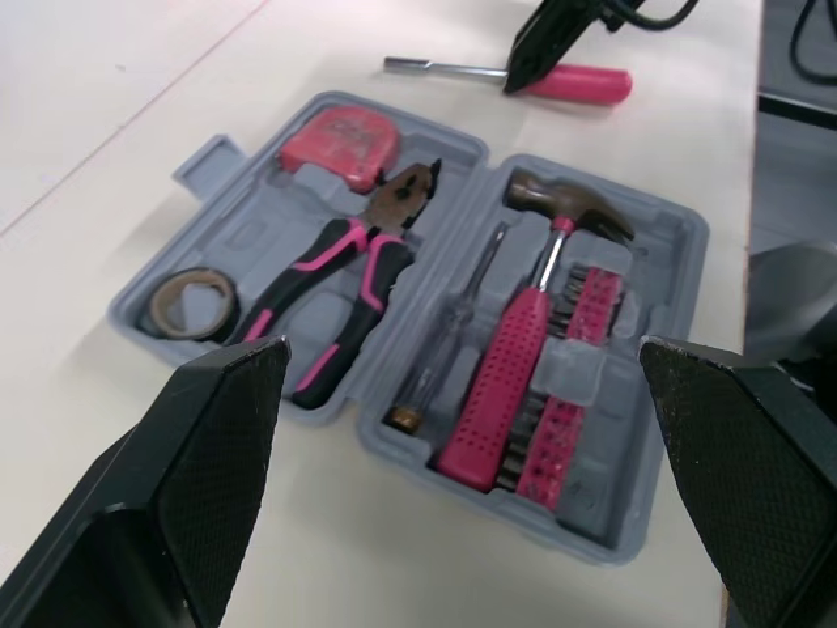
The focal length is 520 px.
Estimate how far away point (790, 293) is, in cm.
37.1
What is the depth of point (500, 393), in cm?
22.2
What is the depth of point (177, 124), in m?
0.328
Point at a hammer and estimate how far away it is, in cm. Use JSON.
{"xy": [468, 461], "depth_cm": 20.5}
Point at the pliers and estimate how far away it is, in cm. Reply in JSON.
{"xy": [396, 203], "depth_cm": 27.9}
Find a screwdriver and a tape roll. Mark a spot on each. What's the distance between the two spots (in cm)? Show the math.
Screwdriver: pixel (582, 84), depth ≈ 35.0 cm
Tape roll: pixel (166, 293), depth ≈ 24.5 cm
Difference across the image ≈ 27.4 cm
Depth difference = 35.0 - 24.5 = 10.5 cm
Distance = √(difference across the image² + depth difference²) = √(27.4² + 10.5²) = 29.3 cm
